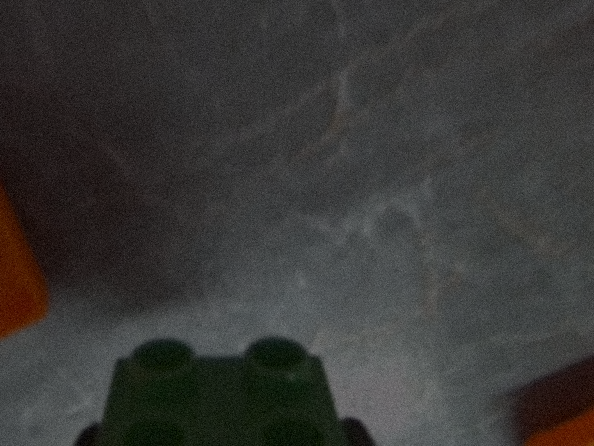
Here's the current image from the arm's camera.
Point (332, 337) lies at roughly 6.3 in from the camera.
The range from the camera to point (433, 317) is 6.6 in.
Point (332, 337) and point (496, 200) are 2.0 in apart.
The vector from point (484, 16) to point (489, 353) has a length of 3.1 in.
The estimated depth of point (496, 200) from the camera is 6.5 in.
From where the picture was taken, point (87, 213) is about 5.3 in away.
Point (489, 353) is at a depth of 6.9 in.
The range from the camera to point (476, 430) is 7.0 in.
